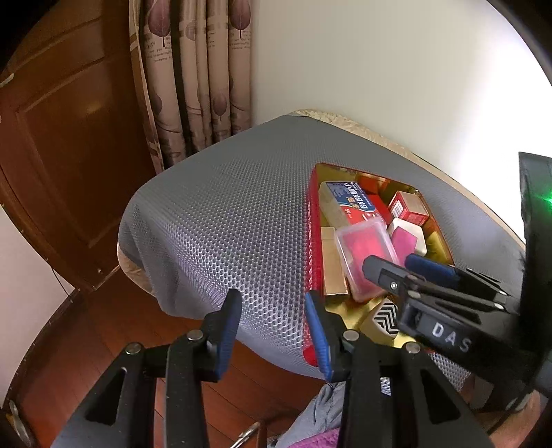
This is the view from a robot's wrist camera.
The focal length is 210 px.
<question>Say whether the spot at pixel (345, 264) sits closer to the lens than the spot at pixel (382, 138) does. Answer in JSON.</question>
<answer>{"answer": true}</answer>
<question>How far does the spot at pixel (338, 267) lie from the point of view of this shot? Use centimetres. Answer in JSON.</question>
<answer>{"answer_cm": 19.9}</answer>
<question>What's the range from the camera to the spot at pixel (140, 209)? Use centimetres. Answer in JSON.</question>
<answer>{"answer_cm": 29.0}</answer>
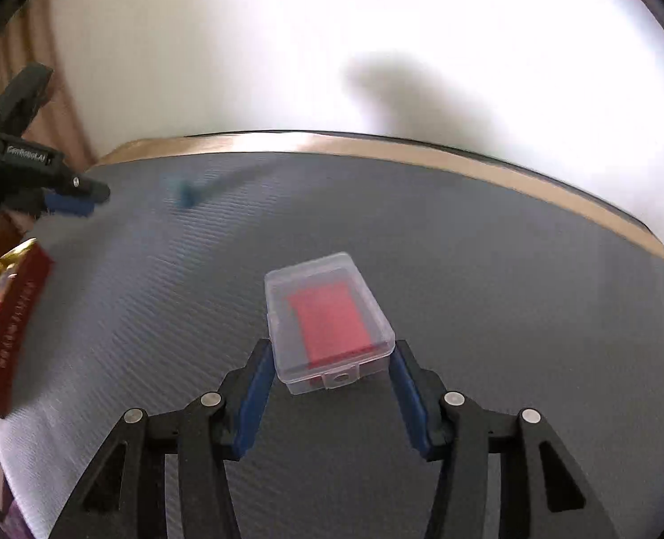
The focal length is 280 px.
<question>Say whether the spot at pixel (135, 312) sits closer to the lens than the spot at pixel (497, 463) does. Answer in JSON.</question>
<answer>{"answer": false}</answer>
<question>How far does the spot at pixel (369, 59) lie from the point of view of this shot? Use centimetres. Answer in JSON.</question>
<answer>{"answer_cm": 26.9}</answer>
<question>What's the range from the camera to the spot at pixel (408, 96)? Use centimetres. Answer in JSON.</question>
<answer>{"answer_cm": 29.3}</answer>
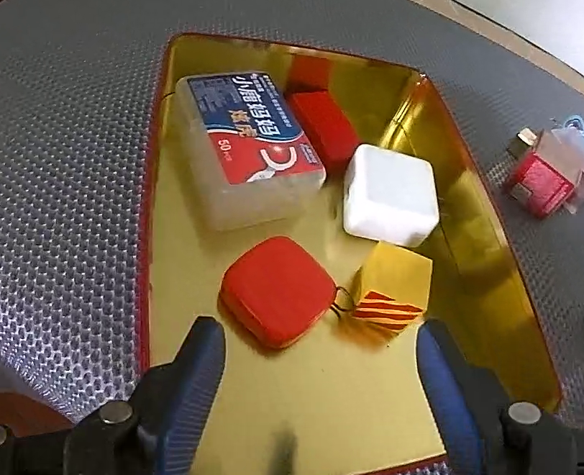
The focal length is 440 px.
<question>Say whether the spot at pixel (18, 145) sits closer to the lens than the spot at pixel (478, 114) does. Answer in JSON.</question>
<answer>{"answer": true}</answer>
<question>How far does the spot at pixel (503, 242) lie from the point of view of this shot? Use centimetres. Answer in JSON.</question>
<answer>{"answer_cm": 21.2}</answer>
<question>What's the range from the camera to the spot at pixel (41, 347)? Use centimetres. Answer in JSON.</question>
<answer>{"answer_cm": 18.2}</answer>
